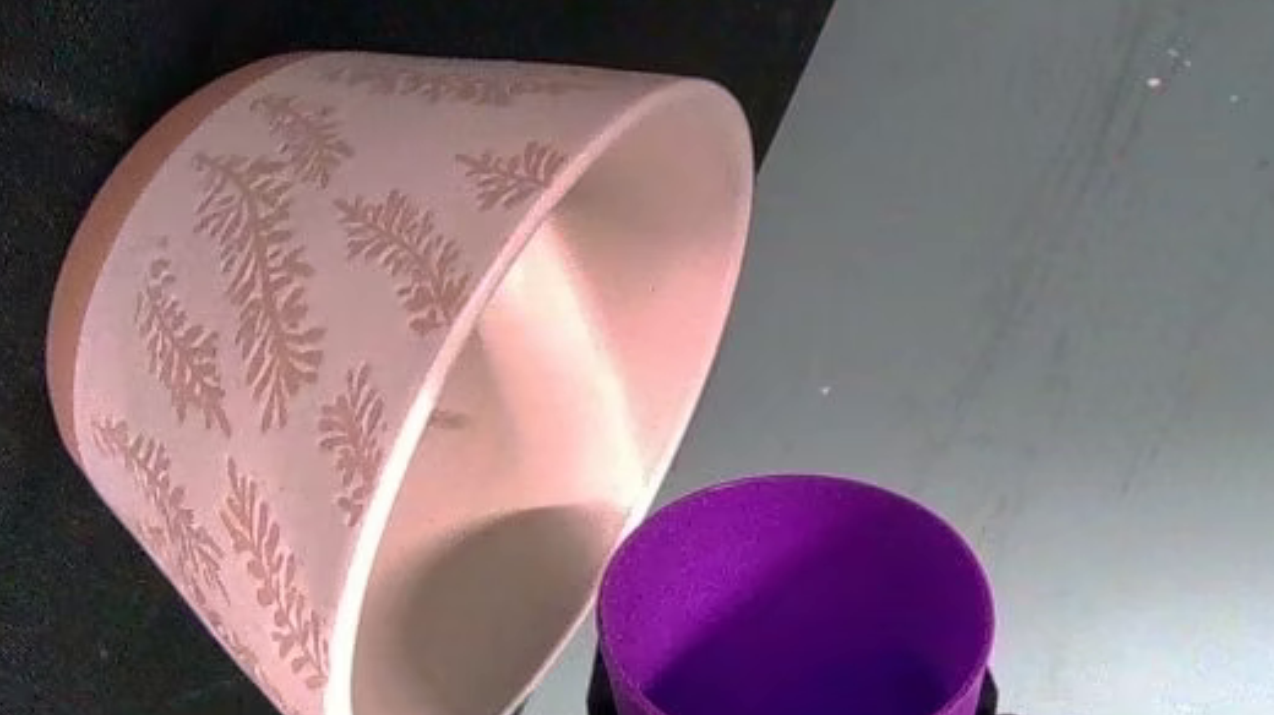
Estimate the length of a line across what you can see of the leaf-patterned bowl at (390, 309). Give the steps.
Physical size: about 9.8 cm
Edge pixels: (209, 629), (539, 67)
Size in the image = sqrt((539 - 209)^2 + (629 - 67)^2) = 652 px
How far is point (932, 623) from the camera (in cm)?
15.0
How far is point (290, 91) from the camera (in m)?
0.153
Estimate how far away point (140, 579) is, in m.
0.195
